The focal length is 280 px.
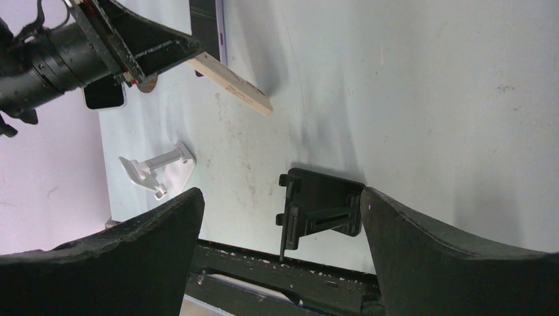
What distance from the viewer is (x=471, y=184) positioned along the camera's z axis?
284mm

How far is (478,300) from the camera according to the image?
60 mm

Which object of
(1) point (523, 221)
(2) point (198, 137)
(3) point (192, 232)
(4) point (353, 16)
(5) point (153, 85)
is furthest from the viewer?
(5) point (153, 85)

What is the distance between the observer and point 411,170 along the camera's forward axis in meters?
0.318

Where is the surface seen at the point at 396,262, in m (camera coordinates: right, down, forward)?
(0.041, 0.037, 0.101)

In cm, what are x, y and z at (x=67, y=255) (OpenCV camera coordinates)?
(-4.7, 2.1, 6.2)

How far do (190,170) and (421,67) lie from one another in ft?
1.399

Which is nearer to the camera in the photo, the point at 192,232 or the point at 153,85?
the point at 192,232

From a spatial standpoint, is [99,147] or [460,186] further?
[99,147]

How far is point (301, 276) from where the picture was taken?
422 millimetres

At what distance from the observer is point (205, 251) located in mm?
555

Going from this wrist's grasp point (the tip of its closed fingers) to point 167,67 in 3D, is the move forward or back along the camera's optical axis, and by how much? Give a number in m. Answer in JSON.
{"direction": "forward", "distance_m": 0.151}

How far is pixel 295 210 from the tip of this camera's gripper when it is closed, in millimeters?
142

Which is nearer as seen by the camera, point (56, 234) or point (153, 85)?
point (153, 85)

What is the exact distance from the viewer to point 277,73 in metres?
0.412

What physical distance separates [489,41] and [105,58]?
1.217 feet

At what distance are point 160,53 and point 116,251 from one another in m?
0.274

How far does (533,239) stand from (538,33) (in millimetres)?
185

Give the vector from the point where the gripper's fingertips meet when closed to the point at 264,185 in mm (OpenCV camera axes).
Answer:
(-27, 25, 300)

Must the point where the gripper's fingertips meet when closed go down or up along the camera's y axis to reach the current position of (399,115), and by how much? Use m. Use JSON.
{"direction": "up", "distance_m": 0.066}

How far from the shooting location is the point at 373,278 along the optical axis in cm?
35.8

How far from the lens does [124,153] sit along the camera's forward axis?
28.30 inches

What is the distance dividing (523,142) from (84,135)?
94.9cm

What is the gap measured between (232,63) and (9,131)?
11.57 inches

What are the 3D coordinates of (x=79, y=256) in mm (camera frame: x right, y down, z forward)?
(-44, 21, 61)

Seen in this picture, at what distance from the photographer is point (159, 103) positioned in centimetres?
60.1

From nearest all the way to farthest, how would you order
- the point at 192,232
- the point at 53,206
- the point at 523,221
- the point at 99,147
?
the point at 192,232, the point at 523,221, the point at 53,206, the point at 99,147
